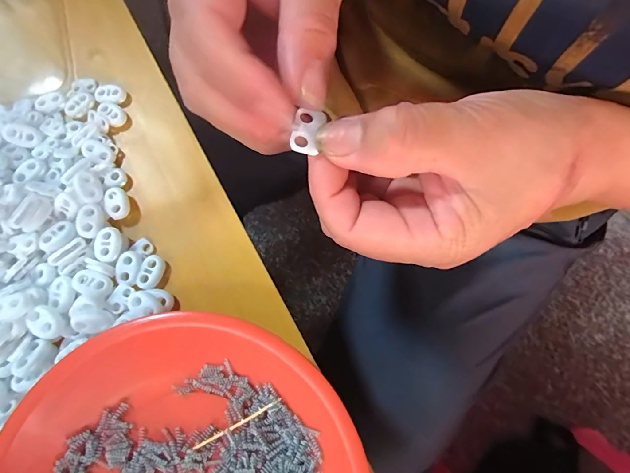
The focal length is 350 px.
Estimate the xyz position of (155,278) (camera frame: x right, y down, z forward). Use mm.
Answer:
(-101, 27, 221)

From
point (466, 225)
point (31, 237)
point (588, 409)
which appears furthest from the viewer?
point (588, 409)

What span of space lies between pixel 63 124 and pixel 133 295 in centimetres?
13.9

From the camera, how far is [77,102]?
25.3 cm

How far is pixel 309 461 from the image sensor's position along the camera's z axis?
0.616 feet

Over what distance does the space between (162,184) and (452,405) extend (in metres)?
0.272

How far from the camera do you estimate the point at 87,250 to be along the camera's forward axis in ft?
0.720

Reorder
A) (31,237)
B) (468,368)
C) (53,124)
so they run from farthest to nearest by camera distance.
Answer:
1. (468,368)
2. (53,124)
3. (31,237)

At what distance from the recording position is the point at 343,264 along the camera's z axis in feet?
2.517

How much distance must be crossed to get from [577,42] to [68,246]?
0.927ft

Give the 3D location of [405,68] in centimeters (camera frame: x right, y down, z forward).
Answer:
(5.7, -10.6, 22.0)

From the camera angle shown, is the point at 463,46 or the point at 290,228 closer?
the point at 463,46

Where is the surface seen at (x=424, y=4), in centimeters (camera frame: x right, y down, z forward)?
(6.4, -13.5, 20.3)

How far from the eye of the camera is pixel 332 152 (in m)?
0.126

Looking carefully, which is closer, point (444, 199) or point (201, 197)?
point (444, 199)

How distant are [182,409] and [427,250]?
171 mm

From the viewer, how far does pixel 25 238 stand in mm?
216

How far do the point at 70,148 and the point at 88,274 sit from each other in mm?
94

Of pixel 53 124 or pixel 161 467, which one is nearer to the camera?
pixel 161 467

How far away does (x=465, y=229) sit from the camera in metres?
0.125

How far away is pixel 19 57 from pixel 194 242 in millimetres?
334

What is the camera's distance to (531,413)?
69.1cm

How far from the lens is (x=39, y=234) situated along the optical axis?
21.7 centimetres
